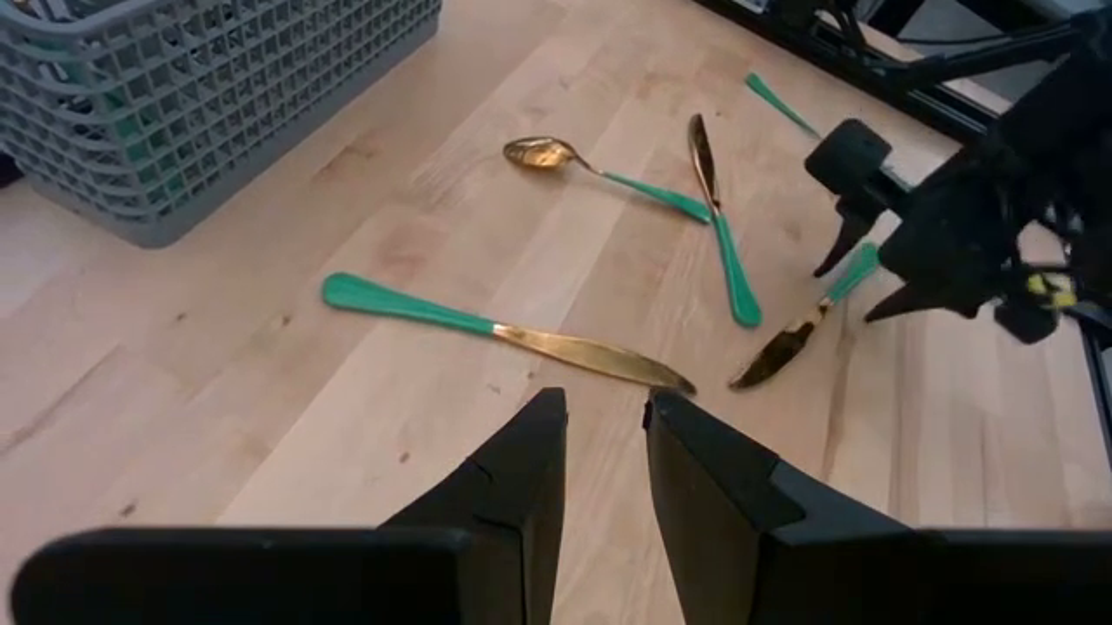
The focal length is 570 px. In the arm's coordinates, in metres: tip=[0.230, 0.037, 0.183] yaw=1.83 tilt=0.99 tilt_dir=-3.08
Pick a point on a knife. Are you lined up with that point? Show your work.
Knife: at (504, 330)
Going straight down, the gripper lands at: (471, 586)
Error right in the picture ≈ 0.007 m
Error up in the picture ≈ 0.138 m
Picture right, in the arm's axes = (cos(yaw), sin(yaw)) = (cos(1.83), sin(1.83)) = (-0.256, 0.967)
Picture up, in the arm's axes = (-sin(yaw), cos(yaw)) = (-0.967, -0.256)
Move = error right * picture right + error up * picture up = 0.007 * (-0.256, 0.967) + 0.138 * (-0.967, -0.256) = (-0.135, -0.029) m
Target = tip + move = (0.230, 0.037) + (-0.135, -0.029) = (0.095, 0.008) m
Distance to move = sqrt((-0.135)^2 + (-0.029)^2) = 0.138 m
Lined up (within 0.02 m)? 0.138 >= 0.02, so no
